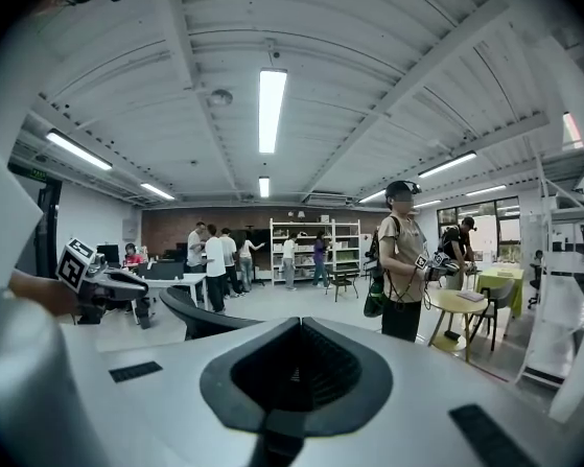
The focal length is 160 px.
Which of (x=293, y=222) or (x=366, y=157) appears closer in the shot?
(x=366, y=157)

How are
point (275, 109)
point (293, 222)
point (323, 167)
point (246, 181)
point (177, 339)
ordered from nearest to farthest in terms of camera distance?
point (275, 109) < point (177, 339) < point (323, 167) < point (246, 181) < point (293, 222)

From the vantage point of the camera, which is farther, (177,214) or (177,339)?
(177,214)

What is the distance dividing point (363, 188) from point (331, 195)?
1060 millimetres

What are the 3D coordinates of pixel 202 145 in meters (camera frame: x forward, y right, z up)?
(2.406, -1.587, 1.560)

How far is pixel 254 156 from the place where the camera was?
2.978 m

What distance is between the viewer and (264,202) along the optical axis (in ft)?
16.664

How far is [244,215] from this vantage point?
5.054 metres

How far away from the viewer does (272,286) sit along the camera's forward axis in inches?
178.34

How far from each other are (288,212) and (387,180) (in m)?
3.173

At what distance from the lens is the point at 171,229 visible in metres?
4.656

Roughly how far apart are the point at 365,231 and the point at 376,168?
2419 millimetres

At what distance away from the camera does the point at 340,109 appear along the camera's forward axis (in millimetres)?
1738

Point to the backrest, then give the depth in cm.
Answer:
[196, 319], 16.6 cm

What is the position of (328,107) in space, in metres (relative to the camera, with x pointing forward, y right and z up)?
(1.720, 0.457, 1.647)

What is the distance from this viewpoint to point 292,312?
2778 millimetres

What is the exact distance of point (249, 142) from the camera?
251.1 centimetres

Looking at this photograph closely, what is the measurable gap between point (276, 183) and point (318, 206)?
5.317ft
